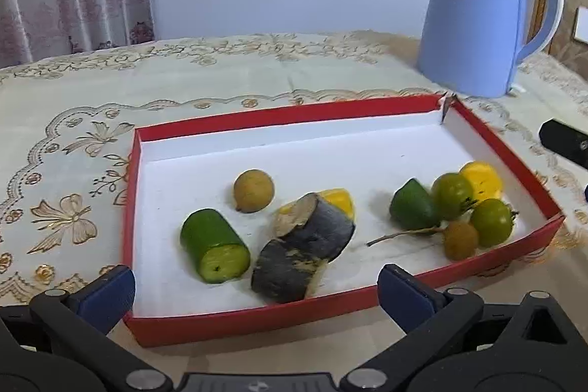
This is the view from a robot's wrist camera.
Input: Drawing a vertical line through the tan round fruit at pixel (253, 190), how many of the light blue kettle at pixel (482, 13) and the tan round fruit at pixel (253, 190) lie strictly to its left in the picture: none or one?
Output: none
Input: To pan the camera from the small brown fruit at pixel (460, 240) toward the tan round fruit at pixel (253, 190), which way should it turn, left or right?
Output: left
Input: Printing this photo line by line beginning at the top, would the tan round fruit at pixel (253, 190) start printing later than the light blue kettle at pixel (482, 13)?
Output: yes
